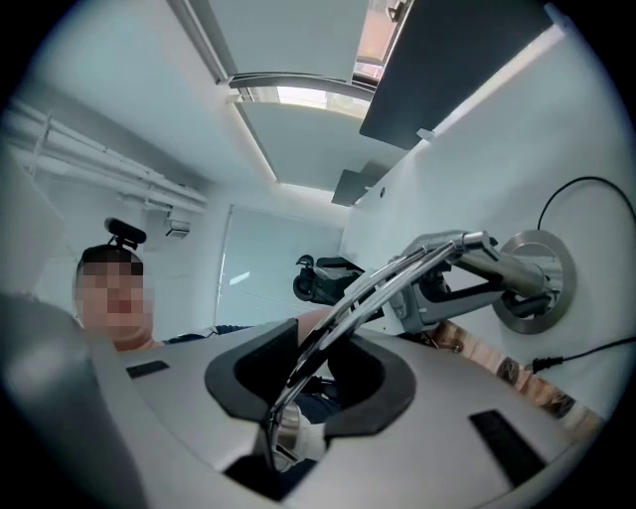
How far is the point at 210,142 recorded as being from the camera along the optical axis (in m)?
0.865

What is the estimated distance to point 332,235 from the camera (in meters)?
1.984

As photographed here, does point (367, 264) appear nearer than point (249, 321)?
Yes

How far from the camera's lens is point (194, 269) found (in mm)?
1979

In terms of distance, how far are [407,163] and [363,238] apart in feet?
1.945

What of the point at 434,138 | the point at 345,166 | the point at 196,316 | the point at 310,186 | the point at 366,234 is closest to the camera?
the point at 434,138

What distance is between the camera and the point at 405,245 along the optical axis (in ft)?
1.697

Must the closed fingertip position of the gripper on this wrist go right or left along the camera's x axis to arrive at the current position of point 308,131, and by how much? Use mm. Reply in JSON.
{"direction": "left", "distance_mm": 50}

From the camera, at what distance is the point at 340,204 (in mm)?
1657

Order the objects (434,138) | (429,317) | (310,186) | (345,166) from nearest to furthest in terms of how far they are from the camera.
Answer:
(429,317) < (434,138) < (345,166) < (310,186)

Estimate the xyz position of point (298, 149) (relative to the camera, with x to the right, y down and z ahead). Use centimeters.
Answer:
(-14.8, -80.6, 104.9)

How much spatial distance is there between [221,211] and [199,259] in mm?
835

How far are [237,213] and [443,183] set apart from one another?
2.232 metres

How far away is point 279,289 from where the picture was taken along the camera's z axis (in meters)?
2.005

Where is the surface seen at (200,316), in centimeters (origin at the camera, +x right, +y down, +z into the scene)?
(-194.4, 107.9, 201.0)

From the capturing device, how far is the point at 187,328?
2007 mm

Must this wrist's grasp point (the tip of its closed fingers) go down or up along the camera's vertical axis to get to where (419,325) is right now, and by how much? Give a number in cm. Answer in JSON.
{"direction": "down", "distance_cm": 3.7}

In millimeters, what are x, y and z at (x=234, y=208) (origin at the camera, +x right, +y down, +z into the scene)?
(-1189, -620, 1942)

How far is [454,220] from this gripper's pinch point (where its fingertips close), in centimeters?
42.8

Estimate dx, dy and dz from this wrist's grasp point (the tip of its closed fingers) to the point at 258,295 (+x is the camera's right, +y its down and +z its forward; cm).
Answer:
(-82.2, 57.2, 189.9)

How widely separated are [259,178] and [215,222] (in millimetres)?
1063

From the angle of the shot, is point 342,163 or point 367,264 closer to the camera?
point 367,264

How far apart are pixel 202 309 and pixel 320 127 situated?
2.831 meters

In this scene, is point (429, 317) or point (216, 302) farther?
point (216, 302)

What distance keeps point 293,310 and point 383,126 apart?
6.982ft

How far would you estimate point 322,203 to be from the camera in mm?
1949

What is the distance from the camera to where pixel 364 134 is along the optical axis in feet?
1.696
